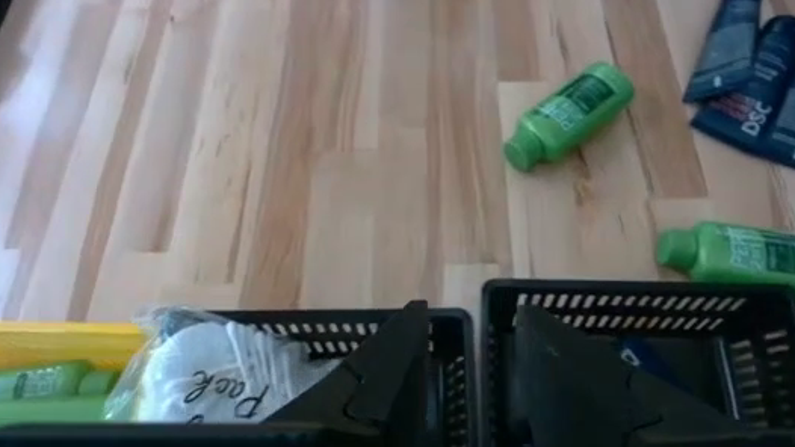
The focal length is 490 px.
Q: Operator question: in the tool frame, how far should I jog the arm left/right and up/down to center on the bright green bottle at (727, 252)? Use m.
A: Right: 0.158 m / down: 0.041 m.
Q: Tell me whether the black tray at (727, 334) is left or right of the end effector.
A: Right.
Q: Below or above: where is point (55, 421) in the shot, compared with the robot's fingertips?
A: Below.
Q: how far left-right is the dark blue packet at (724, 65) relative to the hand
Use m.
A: Right: 0.192 m.
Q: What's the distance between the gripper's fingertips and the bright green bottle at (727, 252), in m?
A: 0.231 m.
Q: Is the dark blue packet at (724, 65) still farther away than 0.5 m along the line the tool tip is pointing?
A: No.
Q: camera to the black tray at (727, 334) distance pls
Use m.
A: 0.272 m.
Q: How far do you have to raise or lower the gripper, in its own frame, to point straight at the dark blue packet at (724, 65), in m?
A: Up: 0.060 m.
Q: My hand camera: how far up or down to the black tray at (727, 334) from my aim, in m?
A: Down: 0.082 m.
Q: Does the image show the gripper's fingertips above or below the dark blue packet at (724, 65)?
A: Below.
